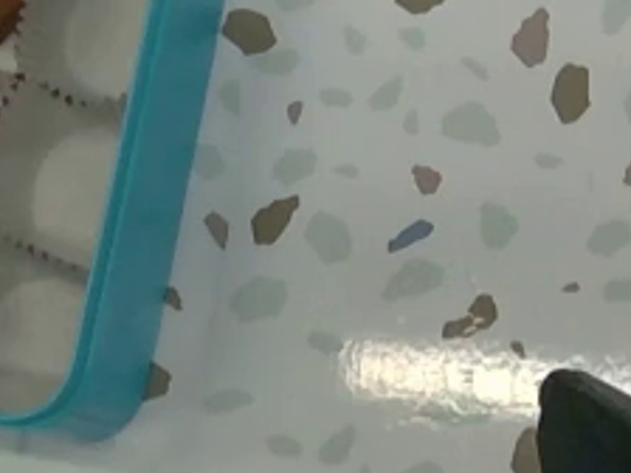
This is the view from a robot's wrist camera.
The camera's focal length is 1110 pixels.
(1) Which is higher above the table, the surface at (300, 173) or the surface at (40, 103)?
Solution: It's the surface at (40, 103).
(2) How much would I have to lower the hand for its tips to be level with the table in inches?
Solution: The tips are 8.2 inches up.
